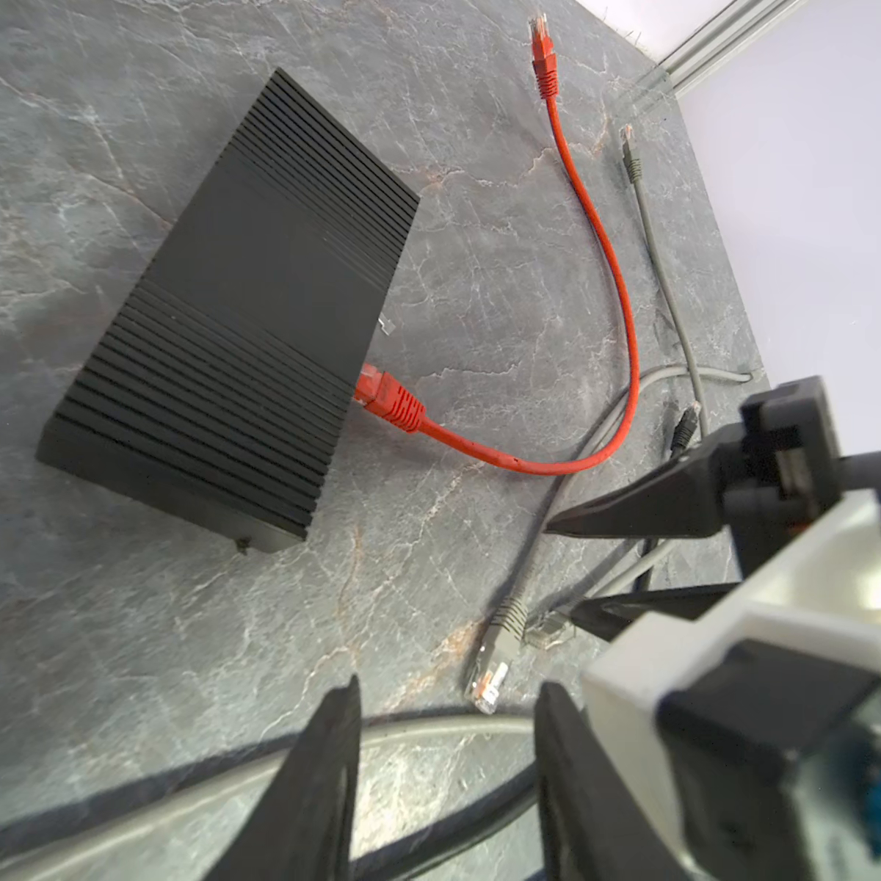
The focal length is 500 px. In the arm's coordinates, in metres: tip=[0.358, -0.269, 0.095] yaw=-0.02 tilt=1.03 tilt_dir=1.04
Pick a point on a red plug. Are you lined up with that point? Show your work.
Red plug: pixel (544, 56)
Going straight down, the gripper lands at: (270, 692)
Gap right in the image ≈ 0.117 m
Gap up in the image ≈ 0.329 m
Image right, in the arm's axes = (cos(yaw), sin(yaw)) = (cos(-0.02), sin(-0.02)) = (1.000, -0.020)
Image up, in the arm's axes = (-sin(yaw), cos(yaw)) = (0.020, 1.000)
Move = gap right * image right + gap up * image up = 0.117 * (1.000, -0.020) + 0.329 * (0.020, 1.000) = (0.124, 0.327) m
Goal = tip + move = (0.358, -0.269) + (0.124, 0.327) = (0.482, 0.058) m
Distance to move = sqrt(0.124^2 + 0.327^2) = 0.350 m
Lined up (within 0.02 m)? 0.350 >= 0.02, so no
